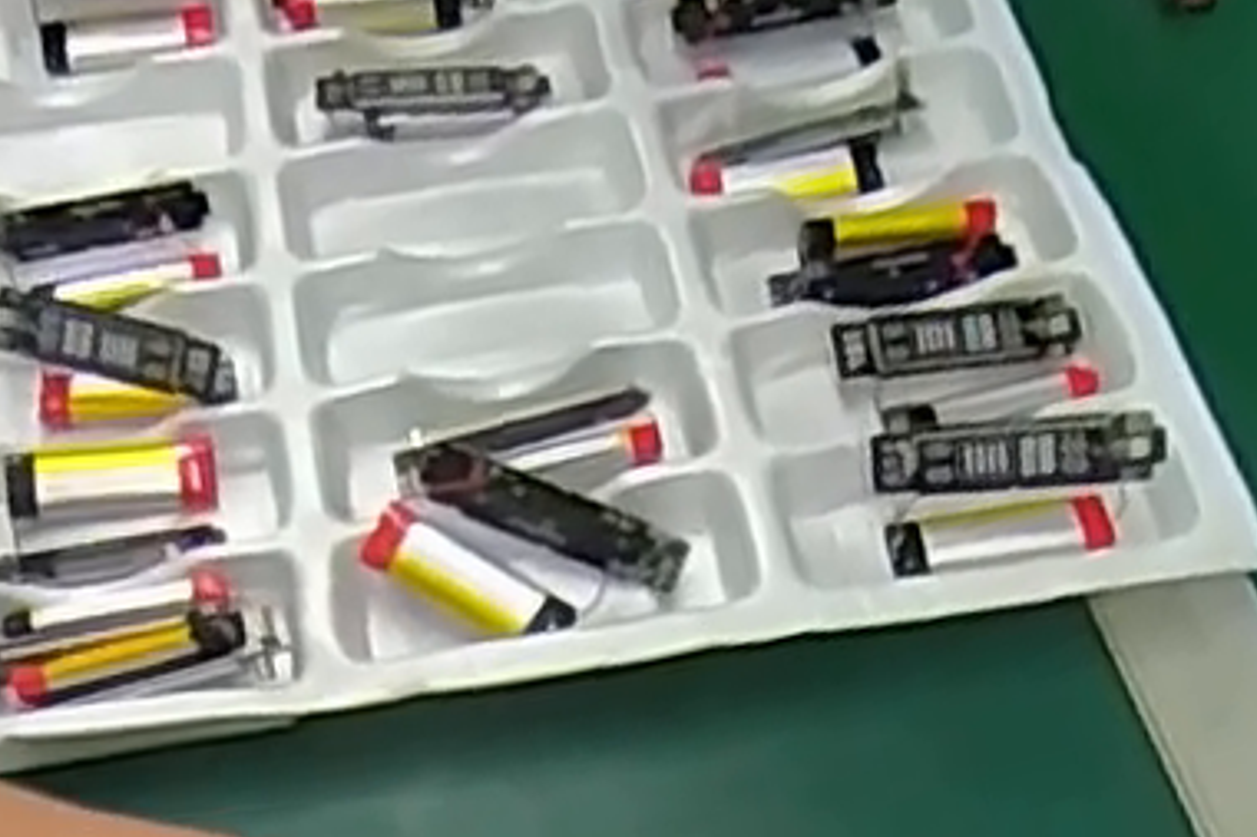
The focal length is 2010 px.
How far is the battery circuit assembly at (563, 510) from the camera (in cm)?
50.1
